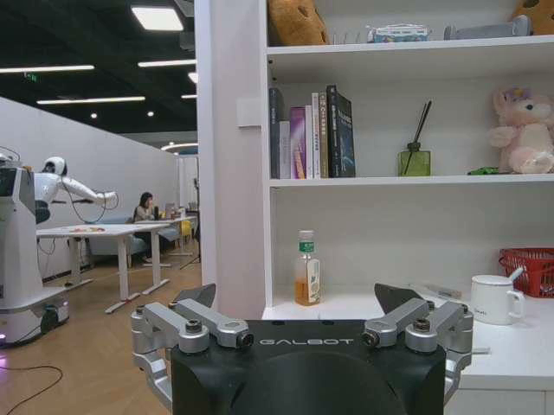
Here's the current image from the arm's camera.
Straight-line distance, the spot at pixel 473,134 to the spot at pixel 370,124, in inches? 12.9 in.
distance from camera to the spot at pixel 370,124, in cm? 109.9 cm.
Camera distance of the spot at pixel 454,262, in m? 1.105 m.
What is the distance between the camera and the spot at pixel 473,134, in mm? 1079 mm.
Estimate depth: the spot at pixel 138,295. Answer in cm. 361.8 cm.
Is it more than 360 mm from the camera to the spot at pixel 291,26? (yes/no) Yes.
